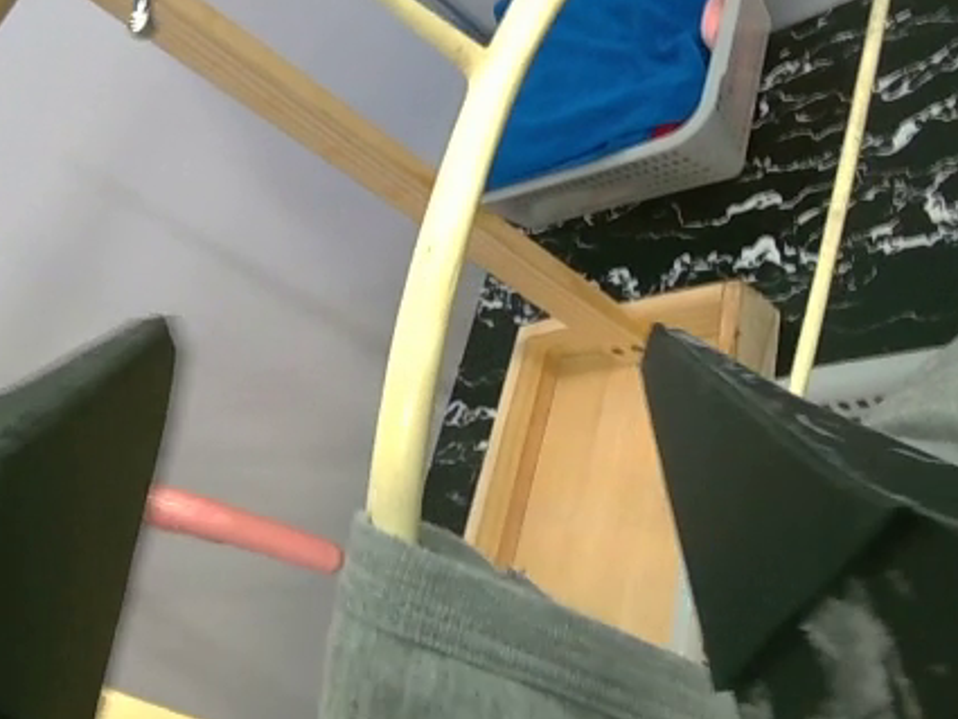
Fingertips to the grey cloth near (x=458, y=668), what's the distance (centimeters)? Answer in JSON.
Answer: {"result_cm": 5.2}
